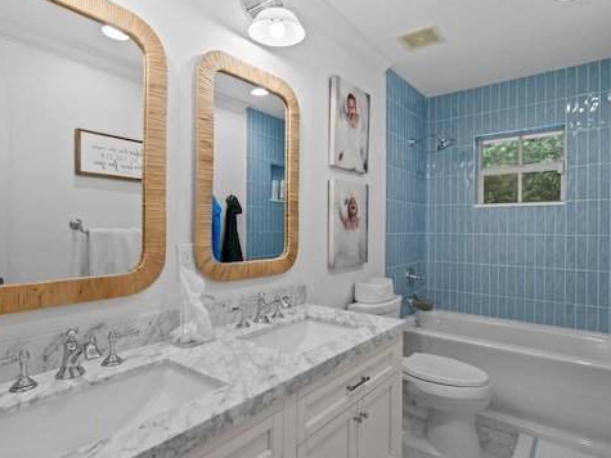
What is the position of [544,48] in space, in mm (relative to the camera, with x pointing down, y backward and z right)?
(-1211, -2609, 1604)

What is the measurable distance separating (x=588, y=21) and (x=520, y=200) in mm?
1327

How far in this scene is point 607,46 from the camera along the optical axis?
8.52 ft

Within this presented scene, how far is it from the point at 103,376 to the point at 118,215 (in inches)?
19.8

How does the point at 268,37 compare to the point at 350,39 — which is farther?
the point at 350,39

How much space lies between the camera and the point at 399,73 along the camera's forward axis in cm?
302

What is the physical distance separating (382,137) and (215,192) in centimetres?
165

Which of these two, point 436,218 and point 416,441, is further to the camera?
point 436,218

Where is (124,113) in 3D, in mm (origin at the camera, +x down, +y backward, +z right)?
(-381, -1236, -604)

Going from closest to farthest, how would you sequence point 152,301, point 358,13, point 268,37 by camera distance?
point 152,301
point 268,37
point 358,13

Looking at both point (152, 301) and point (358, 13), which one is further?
point (358, 13)

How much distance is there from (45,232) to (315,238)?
132cm

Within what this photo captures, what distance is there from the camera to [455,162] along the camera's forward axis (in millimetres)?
3414

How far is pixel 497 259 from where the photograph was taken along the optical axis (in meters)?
3.20

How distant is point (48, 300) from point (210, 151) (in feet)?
2.53

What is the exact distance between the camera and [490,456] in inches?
84.2

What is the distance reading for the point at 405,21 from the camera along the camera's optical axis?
7.39 feet

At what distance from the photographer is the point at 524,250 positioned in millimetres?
3091

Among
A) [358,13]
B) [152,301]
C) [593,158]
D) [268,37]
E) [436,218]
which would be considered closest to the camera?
[152,301]

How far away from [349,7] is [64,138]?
5.47 ft

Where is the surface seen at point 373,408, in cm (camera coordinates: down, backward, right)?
(71, -147, 27)

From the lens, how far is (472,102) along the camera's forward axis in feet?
10.9

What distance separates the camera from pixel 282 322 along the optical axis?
5.38ft
